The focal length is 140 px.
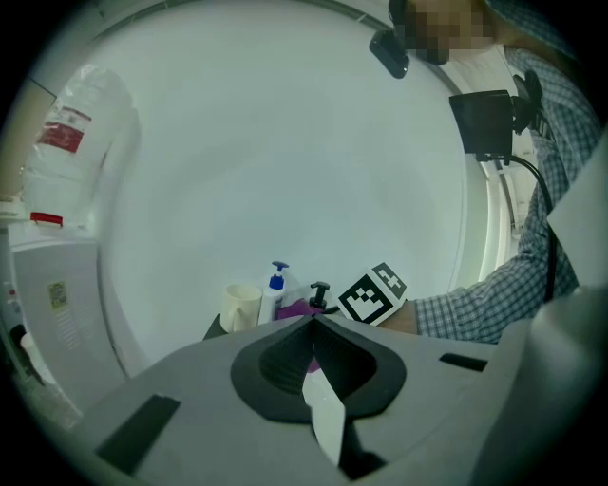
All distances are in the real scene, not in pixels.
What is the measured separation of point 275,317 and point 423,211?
0.621 m

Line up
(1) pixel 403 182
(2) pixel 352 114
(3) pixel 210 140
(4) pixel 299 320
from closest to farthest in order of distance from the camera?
1. (4) pixel 299 320
2. (3) pixel 210 140
3. (2) pixel 352 114
4. (1) pixel 403 182

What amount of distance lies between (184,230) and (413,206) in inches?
28.03

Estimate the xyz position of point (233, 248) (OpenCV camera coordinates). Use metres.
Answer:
(-0.174, 0.012, 0.322)

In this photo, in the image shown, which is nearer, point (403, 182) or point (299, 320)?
point (299, 320)

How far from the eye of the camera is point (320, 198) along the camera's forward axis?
360mm

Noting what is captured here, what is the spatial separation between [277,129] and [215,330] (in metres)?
0.525

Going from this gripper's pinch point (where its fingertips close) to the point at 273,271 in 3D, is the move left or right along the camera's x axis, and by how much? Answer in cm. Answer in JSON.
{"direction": "left", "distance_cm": 9.0}

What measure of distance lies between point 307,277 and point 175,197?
0.397 metres

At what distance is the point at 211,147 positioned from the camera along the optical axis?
0.282 meters

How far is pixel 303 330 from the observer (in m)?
0.089

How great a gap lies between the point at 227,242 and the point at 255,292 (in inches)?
5.41

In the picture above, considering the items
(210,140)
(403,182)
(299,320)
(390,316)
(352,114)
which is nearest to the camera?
(299,320)

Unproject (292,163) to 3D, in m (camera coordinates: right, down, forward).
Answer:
(-0.035, -0.201, 0.334)

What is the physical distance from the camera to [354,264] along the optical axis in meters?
0.400

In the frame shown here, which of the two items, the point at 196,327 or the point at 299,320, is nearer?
the point at 299,320

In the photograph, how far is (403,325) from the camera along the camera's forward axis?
0.511ft

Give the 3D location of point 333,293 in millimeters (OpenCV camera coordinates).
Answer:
(80, 145, 393)

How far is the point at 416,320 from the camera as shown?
0.493 ft

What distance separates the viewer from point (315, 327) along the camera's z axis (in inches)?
3.78

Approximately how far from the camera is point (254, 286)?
342 millimetres

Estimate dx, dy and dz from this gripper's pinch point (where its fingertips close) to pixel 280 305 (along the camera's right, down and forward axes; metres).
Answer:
(-0.068, 0.094, 0.211)

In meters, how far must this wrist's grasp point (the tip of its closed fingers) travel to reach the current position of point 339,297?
0.095

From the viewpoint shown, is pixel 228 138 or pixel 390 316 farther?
pixel 228 138

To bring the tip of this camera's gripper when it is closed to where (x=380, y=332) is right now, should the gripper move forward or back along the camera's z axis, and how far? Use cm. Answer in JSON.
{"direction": "back", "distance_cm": 3.6}

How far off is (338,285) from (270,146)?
0.416 metres

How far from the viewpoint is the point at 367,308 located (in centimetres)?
16.6
